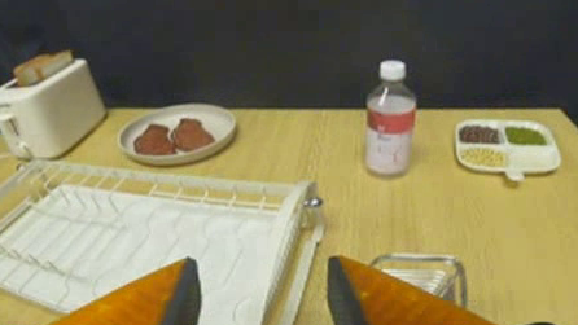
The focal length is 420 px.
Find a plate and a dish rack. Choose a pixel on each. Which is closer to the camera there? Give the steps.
Plate: pixel (215, 118), depth ≈ 77.1 cm
Dish rack: pixel (77, 228), depth ≈ 52.0 cm
Depths: 52.0 < 77.1
Closer: dish rack
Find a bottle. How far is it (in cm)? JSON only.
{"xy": [394, 101], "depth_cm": 50.1}
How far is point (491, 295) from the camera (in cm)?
33.9
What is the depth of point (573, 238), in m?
0.371
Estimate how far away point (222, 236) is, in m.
0.476
